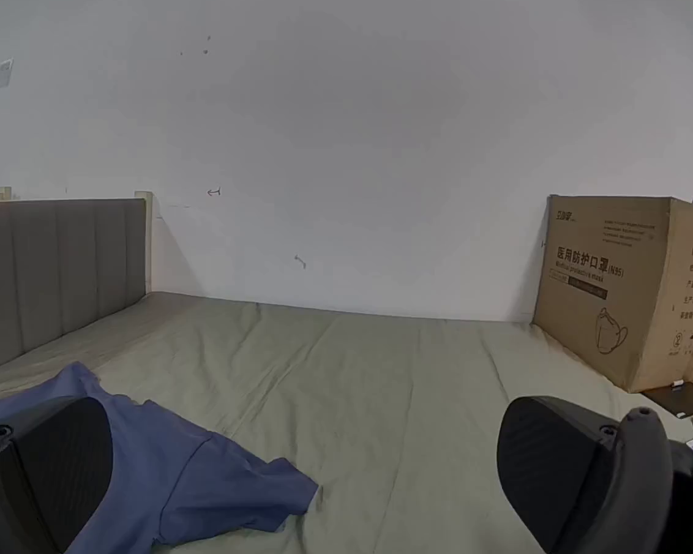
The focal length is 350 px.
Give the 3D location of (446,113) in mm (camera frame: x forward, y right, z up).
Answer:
(1133, 374, 574)

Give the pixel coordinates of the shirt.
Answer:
(187, 472)

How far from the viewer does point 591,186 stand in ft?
3.925

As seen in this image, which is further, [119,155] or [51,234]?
[119,155]

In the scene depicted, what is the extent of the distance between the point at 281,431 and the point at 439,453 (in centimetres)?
26.7

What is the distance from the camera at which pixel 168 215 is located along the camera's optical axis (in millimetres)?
1185

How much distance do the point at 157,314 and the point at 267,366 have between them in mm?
463

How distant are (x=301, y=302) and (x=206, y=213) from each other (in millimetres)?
482

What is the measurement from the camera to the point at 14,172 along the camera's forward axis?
3.600 ft

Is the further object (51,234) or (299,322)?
(299,322)

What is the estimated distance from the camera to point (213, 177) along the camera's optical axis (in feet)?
3.816

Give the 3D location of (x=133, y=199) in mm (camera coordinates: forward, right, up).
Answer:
(1078, -766, 270)

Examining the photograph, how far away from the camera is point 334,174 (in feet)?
3.850

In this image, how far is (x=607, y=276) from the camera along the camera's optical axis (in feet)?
2.849

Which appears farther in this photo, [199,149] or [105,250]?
[199,149]

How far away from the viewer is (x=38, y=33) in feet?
3.043

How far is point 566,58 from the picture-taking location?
1075 millimetres

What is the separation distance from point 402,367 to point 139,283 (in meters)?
0.936
